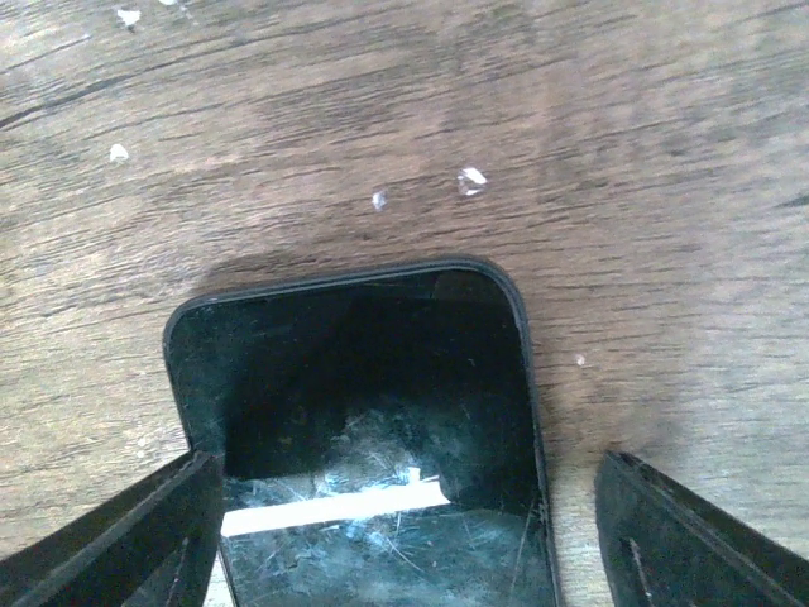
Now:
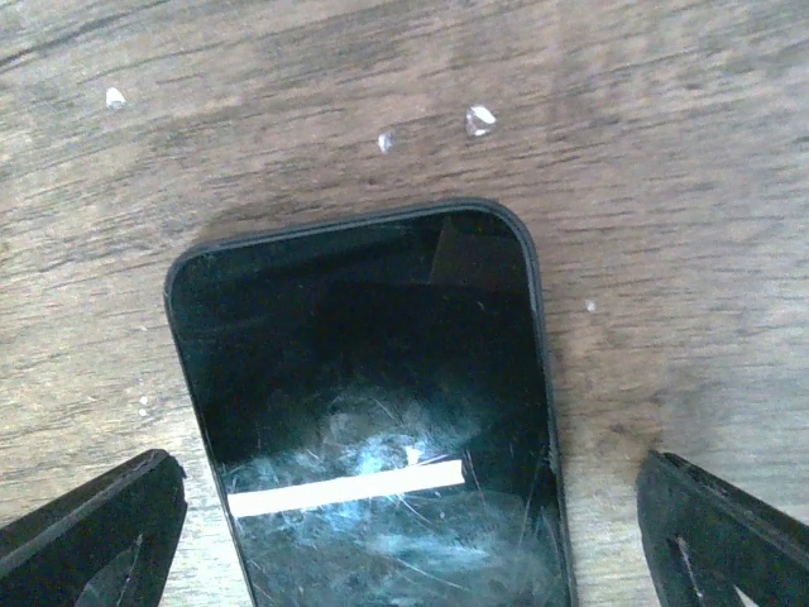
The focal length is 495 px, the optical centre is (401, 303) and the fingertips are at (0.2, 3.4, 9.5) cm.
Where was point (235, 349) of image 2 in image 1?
[234, 396]
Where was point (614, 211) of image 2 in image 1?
[602, 270]
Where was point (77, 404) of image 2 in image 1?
[77, 444]
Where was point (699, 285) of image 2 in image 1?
[687, 342]
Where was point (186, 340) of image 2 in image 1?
[183, 388]
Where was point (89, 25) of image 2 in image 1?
[95, 86]
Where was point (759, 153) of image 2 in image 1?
[742, 217]
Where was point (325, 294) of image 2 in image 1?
[321, 345]
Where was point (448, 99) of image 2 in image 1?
[440, 160]
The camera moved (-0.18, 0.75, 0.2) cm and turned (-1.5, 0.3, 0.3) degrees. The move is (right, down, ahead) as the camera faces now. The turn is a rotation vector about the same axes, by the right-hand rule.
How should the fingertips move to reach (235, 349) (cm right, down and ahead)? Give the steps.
Same point in image 1: (234, 396)
Lens distortion: small
Corrected for the turn = (234, 396) rotated by (1.5, -0.3, -0.3) degrees = (232, 384)
Parallax in y = 384 - 349 = 35 px
Pixels from centre = 384 - 303 = 81 px
Depth = (focal length * move down - pixels from centre * move ahead) / parallax = (495 * 0.75 - 81 * 0.2) / 35 = (371.25 - 16.2) / 35 = 355.05 / 35 = 10.1 cm
Right of the camera = (x - centre x) * depth / focal length = (235 - 401) * 10.1 / 495 = -3.4 cm
Down from the camera = (y - centre y) * depth / focal length = (349 - 303) * 10.1 / 495 = 0.9 cm
Offset = (right, down, depth) - fingertips = (-3.4, 0.9, 10.1) - (0.2, 3.4, 9.5) = (-3.6, -2.5, 0.6) cm
Would the fingertips close on that exact spot? no
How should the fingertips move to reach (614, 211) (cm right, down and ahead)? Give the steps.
Same point in image 1: (602, 270)
Lens distortion: small
Corrected for the turn = (602, 270) rotated by (1.5, -0.3, -0.3) degrees = (599, 256)
Parallax in y = 256 - 211 = 45 px
Pixels from centre = 256 - 303 = -47 px
Depth = (focal length * move down - pixels from centre * move ahead) / parallax = (495 * 0.75 - (-47) * 0.2) / 45 = (371.25 - (-9.4)) / 45 = 380.65 / 45 = 8.5 cm
Right of the camera = (x - centre x) * depth / focal length = (614 - 401) * 8.5 / 495 = 3.7 cm
Down from the camera = (y - centre y) * depth / focal length = (211 - 303) * 8.5 / 495 = -1.6 cm
Offset = (right, down, depth) - fingertips = (3.7, -1.6, 8.5) - (0.2, 3.4, 9.5) = (3.5, -5.0, -1.0) cm
Would the fingertips close on that exact spot? no
